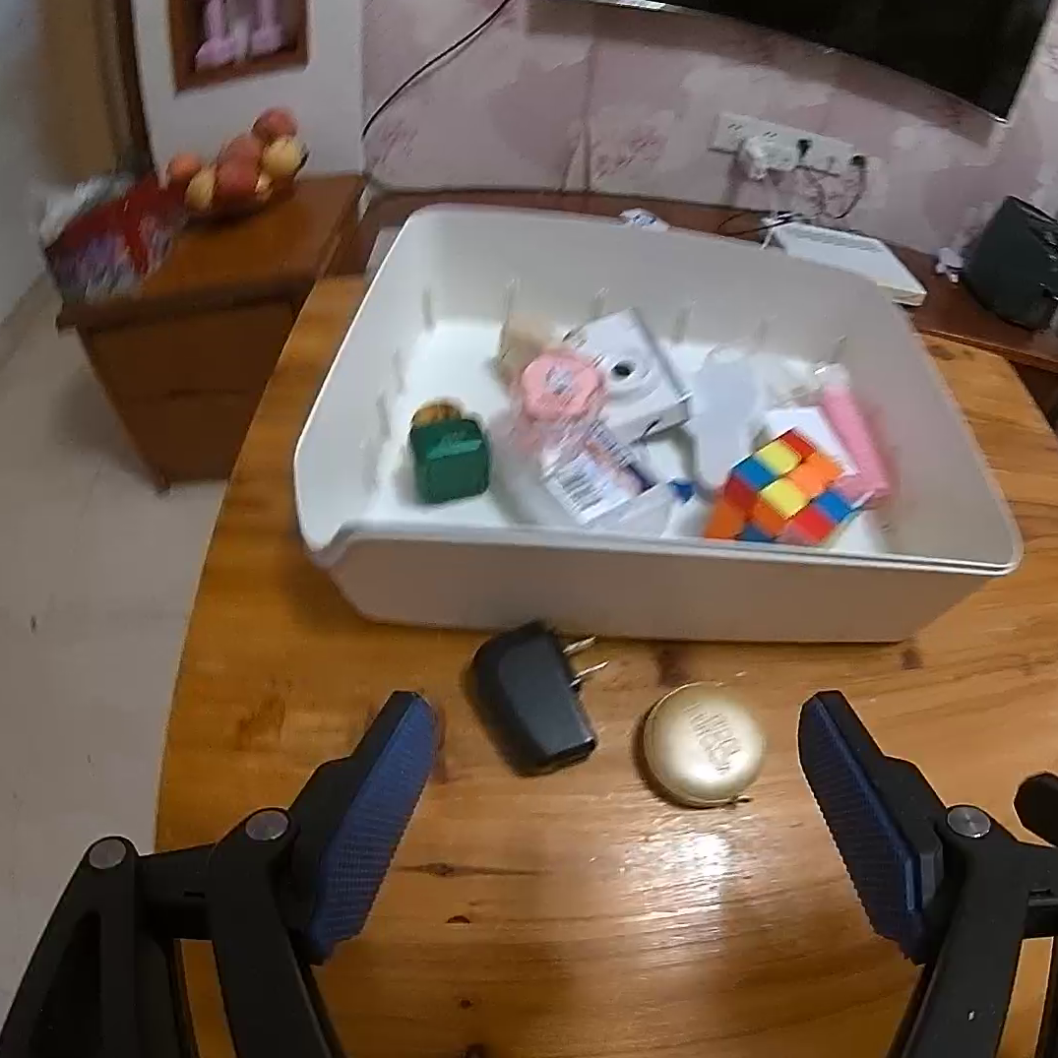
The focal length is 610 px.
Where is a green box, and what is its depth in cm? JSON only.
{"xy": [450, 462], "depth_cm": 27.5}
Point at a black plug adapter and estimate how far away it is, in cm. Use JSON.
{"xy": [531, 698], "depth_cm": 22.6}
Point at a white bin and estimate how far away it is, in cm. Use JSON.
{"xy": [610, 590], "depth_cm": 22.5}
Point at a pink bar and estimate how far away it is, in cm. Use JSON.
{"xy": [861, 437], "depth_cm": 34.4}
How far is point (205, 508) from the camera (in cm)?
98.9
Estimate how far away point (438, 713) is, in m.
0.239
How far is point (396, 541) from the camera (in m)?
0.191
